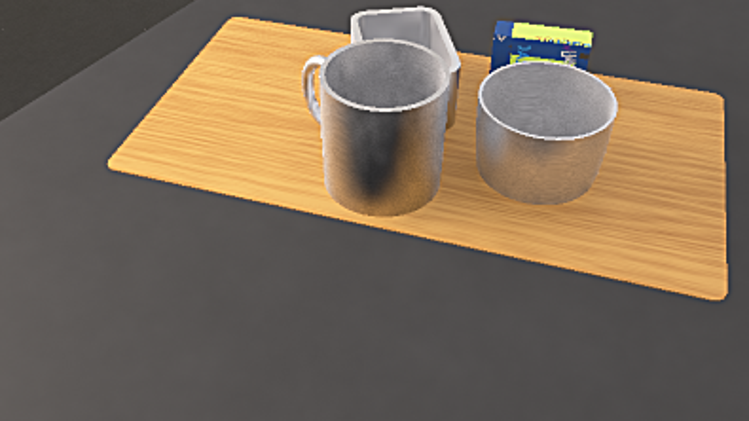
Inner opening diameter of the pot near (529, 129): 4 in
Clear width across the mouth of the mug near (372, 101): 4 in
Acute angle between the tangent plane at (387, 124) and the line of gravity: 0 degrees
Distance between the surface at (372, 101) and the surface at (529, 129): 6 in
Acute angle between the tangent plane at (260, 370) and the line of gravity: 90 degrees
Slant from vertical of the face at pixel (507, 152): 2 degrees
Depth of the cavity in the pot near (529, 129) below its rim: 3 in
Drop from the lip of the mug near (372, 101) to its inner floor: 4 in
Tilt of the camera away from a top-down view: 47 degrees
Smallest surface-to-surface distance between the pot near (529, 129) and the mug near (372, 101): 1 in
